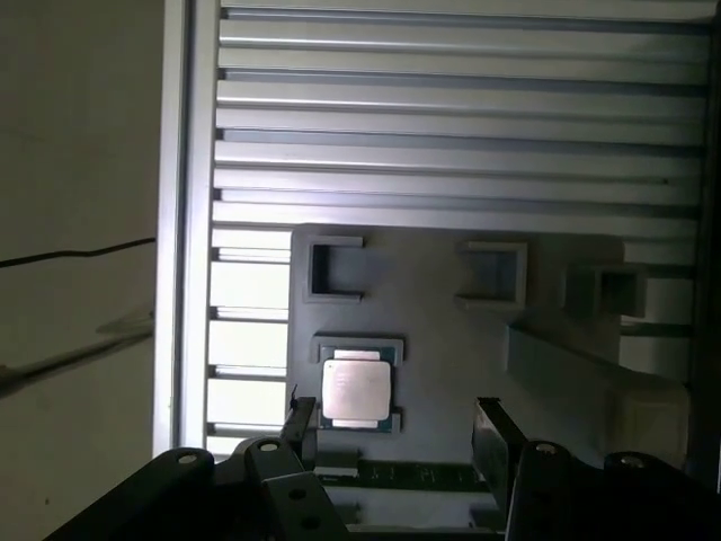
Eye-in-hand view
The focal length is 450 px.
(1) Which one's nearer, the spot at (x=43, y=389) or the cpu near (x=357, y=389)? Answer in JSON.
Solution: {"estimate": "cpu near (x=357, y=389)"}
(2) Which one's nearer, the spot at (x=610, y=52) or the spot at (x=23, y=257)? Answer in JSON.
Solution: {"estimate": "spot at (x=610, y=52)"}
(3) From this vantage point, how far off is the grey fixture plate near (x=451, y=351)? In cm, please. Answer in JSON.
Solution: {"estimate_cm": 29.1}
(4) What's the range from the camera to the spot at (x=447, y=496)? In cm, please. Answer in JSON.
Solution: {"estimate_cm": 26.6}
